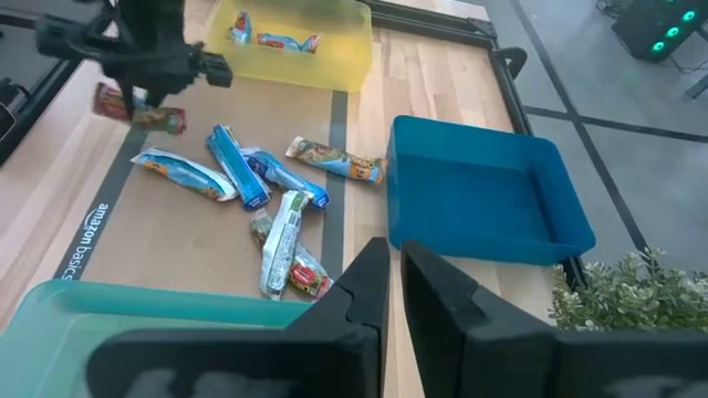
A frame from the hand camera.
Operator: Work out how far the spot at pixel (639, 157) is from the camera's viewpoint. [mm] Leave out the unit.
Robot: 2129
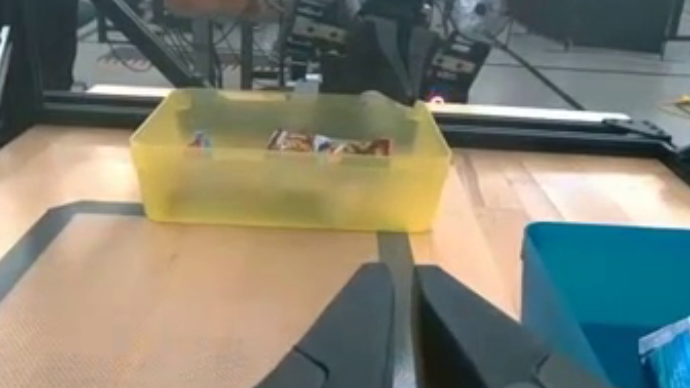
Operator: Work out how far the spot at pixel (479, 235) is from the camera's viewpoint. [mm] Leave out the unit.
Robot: 550
